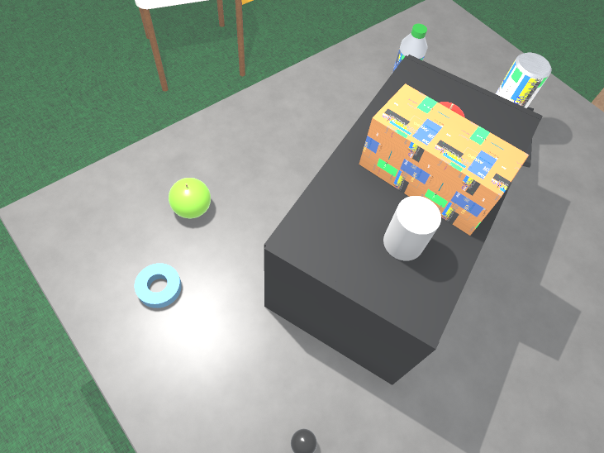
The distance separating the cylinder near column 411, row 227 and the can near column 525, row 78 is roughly 0.487 meters.
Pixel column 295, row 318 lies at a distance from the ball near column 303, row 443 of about 0.179 meters.
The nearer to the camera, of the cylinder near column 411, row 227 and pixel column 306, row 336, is the cylinder near column 411, row 227.
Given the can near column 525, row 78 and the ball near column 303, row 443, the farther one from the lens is the can.
